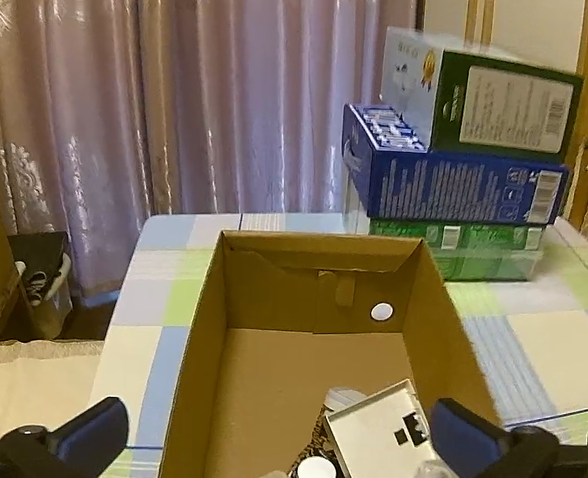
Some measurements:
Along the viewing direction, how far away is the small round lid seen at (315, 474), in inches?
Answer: 13.1 inches
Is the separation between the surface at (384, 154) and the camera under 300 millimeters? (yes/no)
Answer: no
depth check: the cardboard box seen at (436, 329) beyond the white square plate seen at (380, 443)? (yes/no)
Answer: yes
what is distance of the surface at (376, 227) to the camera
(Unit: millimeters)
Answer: 580 millimeters
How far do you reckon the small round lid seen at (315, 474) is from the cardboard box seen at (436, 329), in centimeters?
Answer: 17.2 centimeters
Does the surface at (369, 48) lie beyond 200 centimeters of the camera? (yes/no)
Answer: no
